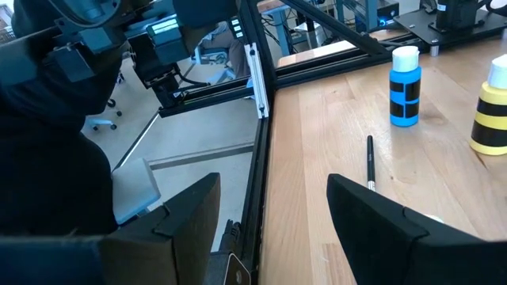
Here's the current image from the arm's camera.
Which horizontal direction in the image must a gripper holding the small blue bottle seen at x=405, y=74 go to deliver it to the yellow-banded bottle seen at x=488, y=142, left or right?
right
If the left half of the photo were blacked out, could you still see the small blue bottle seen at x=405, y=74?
yes
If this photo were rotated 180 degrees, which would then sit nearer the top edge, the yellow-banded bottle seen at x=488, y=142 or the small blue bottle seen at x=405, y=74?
the yellow-banded bottle
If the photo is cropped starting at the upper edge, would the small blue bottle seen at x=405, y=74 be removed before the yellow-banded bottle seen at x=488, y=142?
yes
